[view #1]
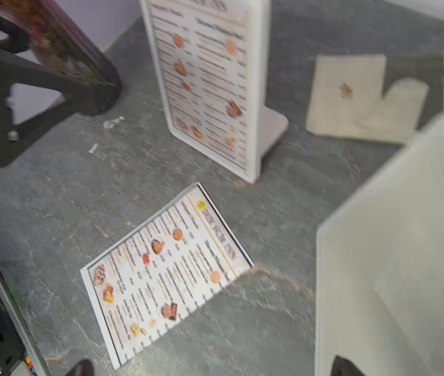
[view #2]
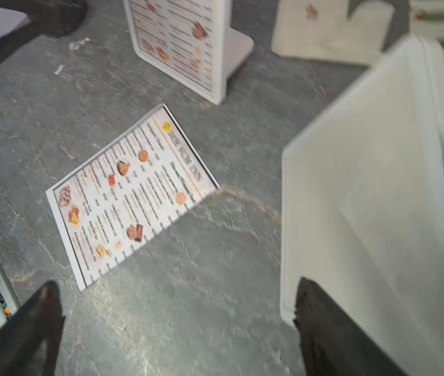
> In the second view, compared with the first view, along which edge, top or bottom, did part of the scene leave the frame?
top
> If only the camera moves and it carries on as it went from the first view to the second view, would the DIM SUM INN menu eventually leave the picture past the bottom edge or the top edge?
the top edge
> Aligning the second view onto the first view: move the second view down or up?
down
